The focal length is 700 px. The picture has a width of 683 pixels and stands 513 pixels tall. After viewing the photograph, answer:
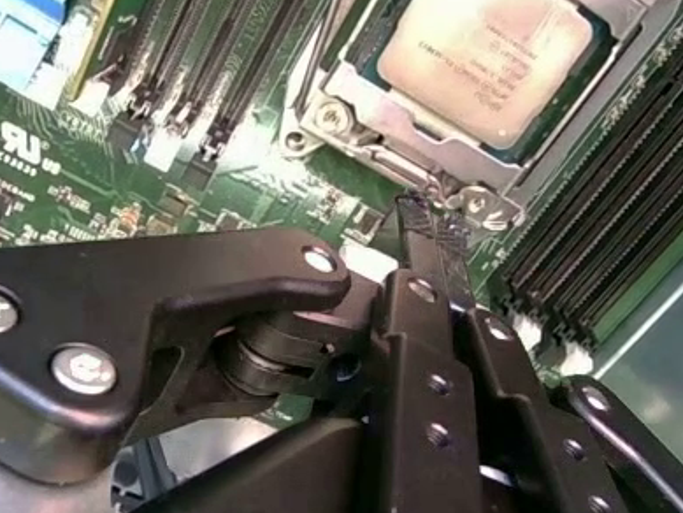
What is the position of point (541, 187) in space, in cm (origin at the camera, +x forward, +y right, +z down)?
(19.7, 5.7, -2.0)

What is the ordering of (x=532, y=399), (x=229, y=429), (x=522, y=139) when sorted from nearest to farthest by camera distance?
1. (x=532, y=399)
2. (x=522, y=139)
3. (x=229, y=429)

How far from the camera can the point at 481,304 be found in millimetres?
213

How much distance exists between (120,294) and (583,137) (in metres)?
0.15

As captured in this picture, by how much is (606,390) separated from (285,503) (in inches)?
3.00

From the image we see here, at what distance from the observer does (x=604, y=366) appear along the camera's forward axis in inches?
8.68

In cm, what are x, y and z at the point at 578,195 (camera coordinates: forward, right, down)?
(19.7, 6.7, -1.7)

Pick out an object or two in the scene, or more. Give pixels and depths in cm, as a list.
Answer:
- cpu cover [627,23]: 17.1 cm

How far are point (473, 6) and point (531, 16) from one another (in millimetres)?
14

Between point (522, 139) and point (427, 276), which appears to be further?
point (522, 139)

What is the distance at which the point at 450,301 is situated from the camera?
0.444 ft

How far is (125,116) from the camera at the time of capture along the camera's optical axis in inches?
6.90

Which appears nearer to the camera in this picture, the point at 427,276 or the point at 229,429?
the point at 427,276

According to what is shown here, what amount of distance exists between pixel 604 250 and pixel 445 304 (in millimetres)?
97

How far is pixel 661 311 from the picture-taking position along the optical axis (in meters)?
0.21

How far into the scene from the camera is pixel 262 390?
0.356ft

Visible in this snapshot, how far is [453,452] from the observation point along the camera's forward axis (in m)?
0.08

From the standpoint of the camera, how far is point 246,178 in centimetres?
20.0
